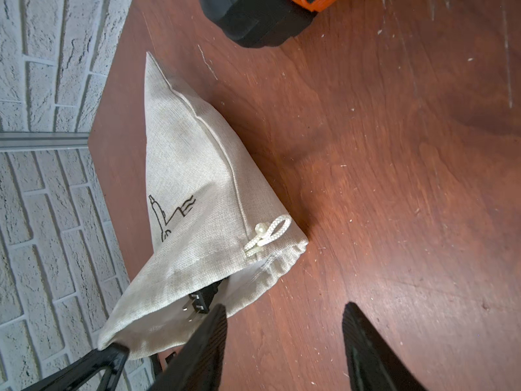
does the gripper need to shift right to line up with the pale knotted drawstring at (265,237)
No.
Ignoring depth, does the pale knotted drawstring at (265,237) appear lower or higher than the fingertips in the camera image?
Higher.
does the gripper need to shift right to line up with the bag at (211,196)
No.
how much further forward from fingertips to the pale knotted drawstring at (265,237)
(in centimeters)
About 7.4 centimeters.
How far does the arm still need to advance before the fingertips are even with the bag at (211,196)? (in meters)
About 0.112 meters.
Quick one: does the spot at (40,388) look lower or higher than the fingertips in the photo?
Lower.
